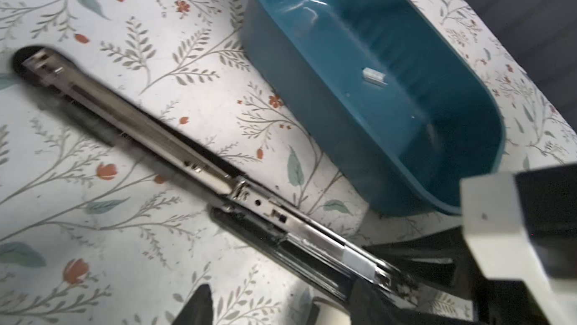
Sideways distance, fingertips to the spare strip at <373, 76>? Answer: 10.3 centimeters to the right
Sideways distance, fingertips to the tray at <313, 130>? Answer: 3.0 centimeters to the right
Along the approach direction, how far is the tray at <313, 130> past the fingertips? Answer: 15.1 centimeters
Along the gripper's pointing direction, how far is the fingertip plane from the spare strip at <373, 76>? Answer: 23.8 centimeters
